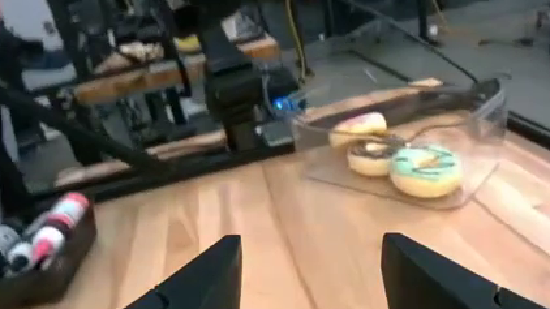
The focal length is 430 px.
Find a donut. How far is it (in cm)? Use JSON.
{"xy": [426, 167], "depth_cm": 48.6}
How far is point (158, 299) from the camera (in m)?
0.071
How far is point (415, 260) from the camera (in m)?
0.087
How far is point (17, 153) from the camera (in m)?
0.638
